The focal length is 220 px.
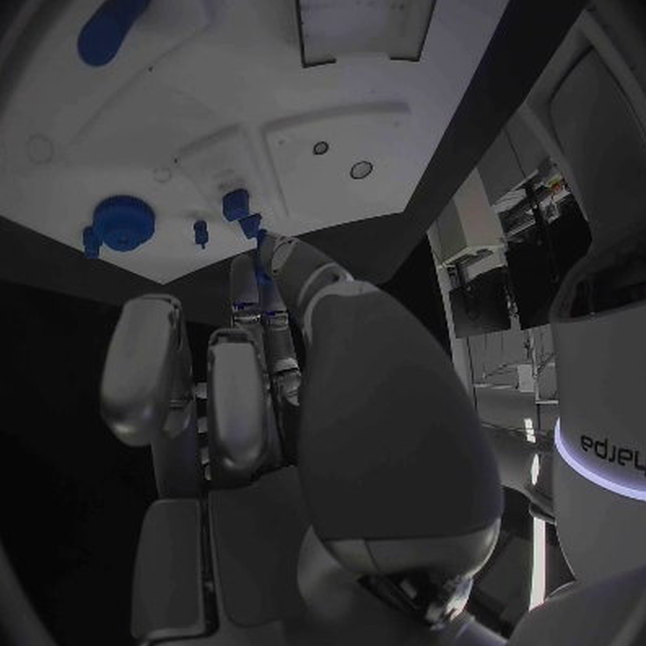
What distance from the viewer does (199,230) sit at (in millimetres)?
188

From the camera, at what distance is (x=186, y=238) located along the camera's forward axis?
0.718ft

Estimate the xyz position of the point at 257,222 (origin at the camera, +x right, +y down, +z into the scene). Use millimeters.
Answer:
(-69, -87, 220)

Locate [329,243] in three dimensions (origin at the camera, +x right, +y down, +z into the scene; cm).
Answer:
(1.1, -10.4, 35.0)

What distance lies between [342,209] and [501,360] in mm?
4052

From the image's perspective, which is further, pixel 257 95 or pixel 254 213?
pixel 254 213

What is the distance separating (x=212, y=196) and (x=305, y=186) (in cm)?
8.8

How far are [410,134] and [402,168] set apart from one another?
0.146 feet

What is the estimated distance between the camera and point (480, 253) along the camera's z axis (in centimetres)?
138.7

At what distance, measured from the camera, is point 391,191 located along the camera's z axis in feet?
0.802

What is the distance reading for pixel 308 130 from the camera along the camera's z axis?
0.141 m

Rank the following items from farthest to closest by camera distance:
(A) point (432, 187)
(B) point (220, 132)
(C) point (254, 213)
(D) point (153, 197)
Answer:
1. (A) point (432, 187)
2. (C) point (254, 213)
3. (D) point (153, 197)
4. (B) point (220, 132)

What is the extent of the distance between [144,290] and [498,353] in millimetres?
4235

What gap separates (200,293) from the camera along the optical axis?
1.303 feet

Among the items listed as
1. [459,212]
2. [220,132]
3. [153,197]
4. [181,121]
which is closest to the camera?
[181,121]

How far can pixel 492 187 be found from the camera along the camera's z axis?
802mm

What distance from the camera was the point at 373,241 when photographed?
38.7cm

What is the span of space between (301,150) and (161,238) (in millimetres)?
171

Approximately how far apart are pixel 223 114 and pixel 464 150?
9.50 inches

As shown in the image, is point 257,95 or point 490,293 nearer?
point 257,95

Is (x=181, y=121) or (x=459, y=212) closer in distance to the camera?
(x=181, y=121)

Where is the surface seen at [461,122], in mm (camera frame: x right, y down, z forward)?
(131, -154, 153)

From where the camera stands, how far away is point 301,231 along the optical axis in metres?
0.288
